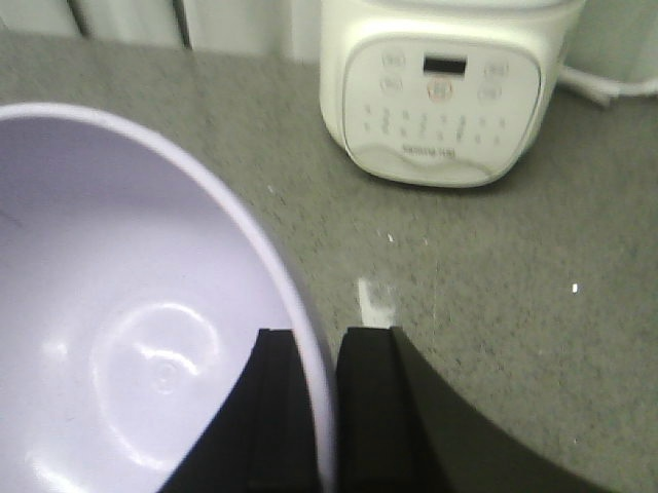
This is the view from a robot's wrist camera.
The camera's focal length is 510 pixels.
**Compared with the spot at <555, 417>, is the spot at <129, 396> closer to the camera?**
yes

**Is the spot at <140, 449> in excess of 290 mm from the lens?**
no

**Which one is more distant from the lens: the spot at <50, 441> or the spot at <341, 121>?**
the spot at <341, 121>

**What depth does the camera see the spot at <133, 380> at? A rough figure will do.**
~163 mm

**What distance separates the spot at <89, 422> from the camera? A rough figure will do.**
~162 mm

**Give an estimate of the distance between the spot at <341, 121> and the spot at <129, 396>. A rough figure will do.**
~308 mm

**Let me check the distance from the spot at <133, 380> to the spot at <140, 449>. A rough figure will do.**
~21 mm

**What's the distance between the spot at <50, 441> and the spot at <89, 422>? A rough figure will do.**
~12 mm

